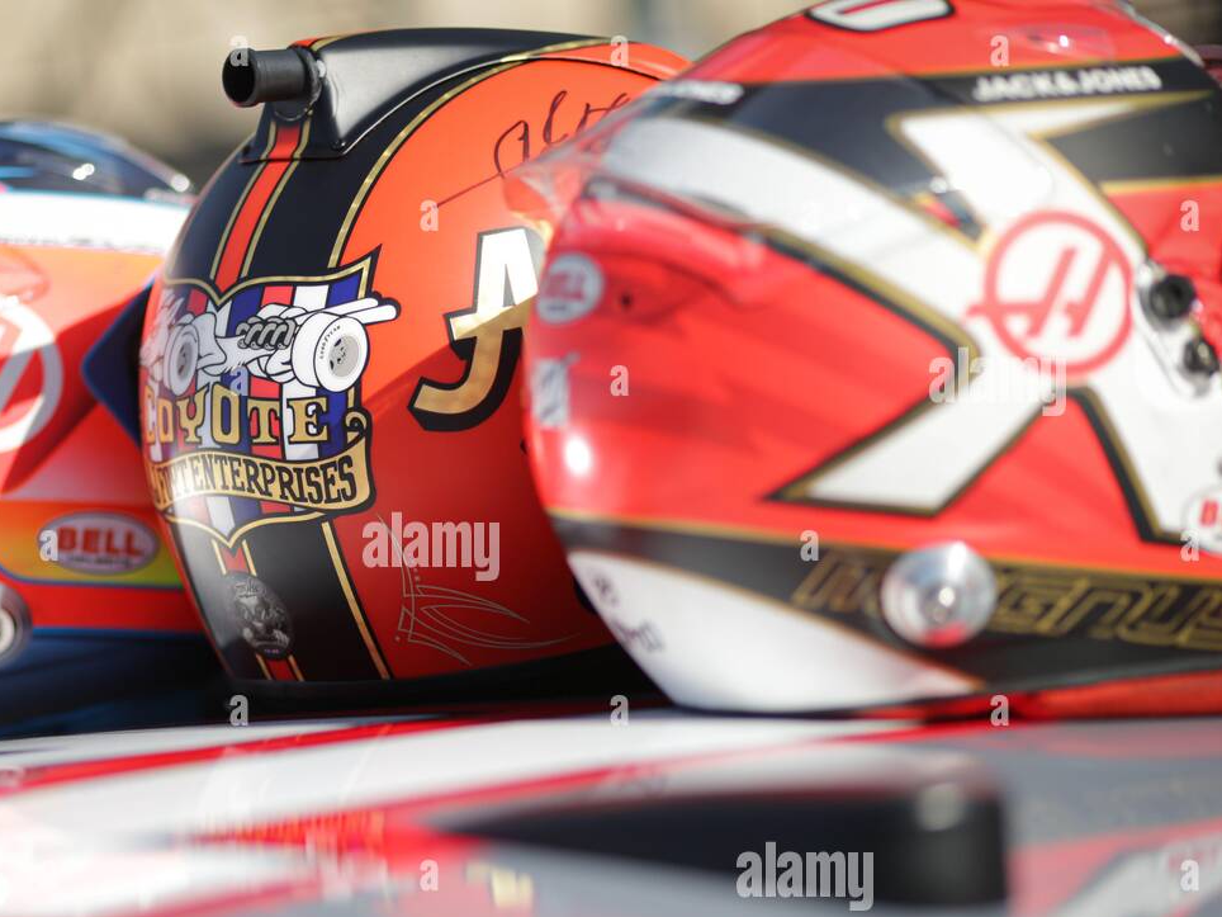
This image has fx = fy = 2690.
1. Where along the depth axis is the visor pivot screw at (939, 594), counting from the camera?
89.6 cm.
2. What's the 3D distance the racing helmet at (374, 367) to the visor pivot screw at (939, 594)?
23.9 cm.
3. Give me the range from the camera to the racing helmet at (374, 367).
101.1 cm.
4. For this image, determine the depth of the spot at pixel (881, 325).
89.6 cm.
